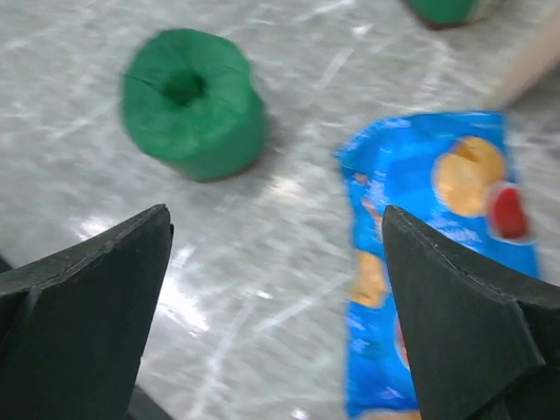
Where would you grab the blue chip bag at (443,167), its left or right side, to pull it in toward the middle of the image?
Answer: left
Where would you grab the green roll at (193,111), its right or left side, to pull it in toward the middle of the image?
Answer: right
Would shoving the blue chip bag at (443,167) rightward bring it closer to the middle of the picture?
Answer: no
